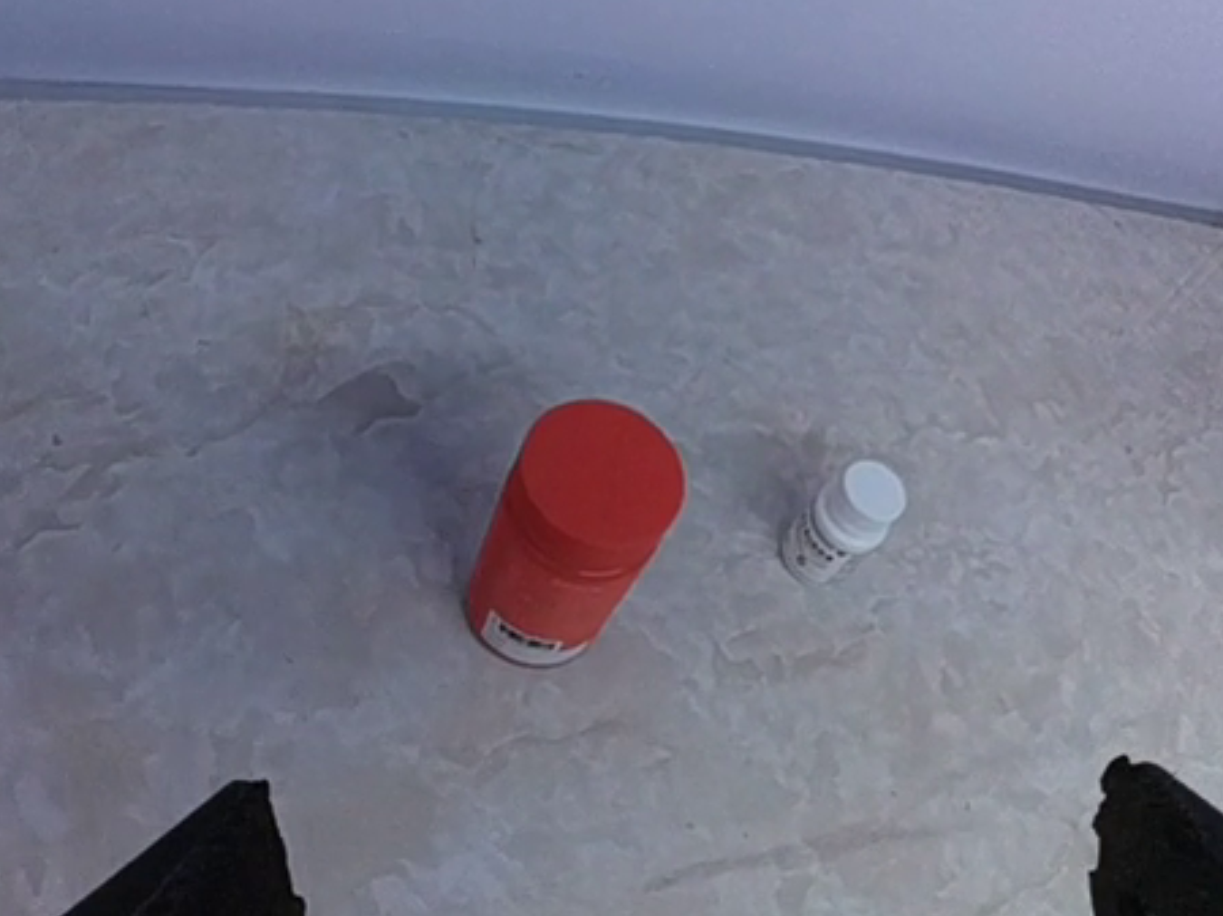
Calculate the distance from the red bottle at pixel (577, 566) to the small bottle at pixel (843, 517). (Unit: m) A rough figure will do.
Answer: Around 0.14 meters.
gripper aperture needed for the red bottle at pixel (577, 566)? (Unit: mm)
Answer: Around 51 millimeters.
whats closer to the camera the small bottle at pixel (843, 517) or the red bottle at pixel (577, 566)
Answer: The red bottle.
